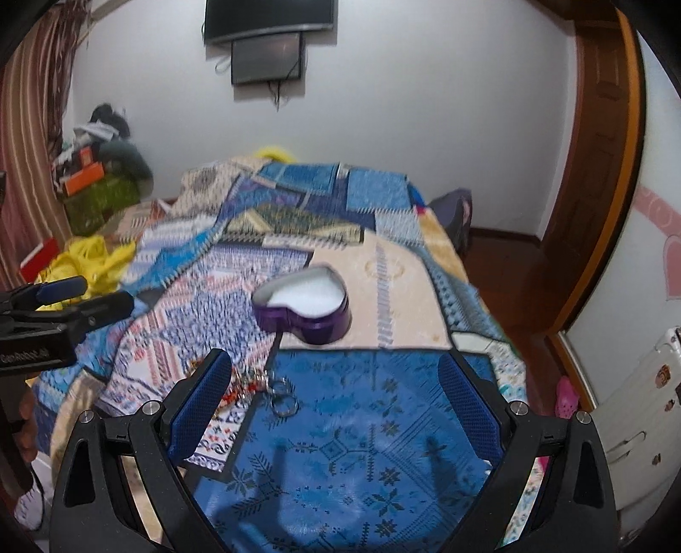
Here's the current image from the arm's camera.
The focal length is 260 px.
Question: which of the heart box and pixel 356,220 does the camera see from farther away
Format: JSON
Answer: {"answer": "pixel 356,220"}

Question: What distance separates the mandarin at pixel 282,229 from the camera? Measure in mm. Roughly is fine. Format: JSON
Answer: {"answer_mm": null}

Question: Camera-wise, pixel 374,67 or pixel 387,392, which is closer? Format: JSON
Answer: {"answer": "pixel 387,392"}

Question: At which pixel can you see the printed cloth patchwork bedspread, and how far away, in mm? Format: JSON
Answer: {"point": [362, 447], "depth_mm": 153}

